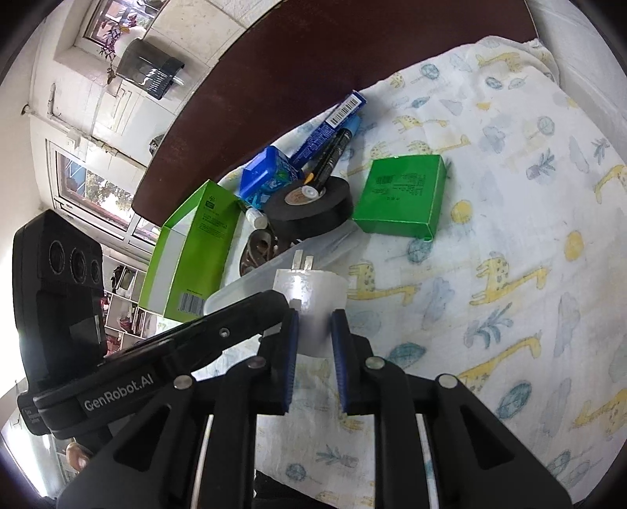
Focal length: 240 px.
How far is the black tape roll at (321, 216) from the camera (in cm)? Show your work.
Real size ≈ 6.7 cm
Edge pixels: (269, 220), (350, 195)
Apparent size = sqrt((350 - 269)^2 + (220 - 195)^2) = 85 px
Distance = focal length * real size / apparent size = 240 * 6.7 / 85 = 18.9 cm
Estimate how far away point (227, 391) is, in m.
0.063
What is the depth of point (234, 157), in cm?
34.4
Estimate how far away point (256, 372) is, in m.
0.073
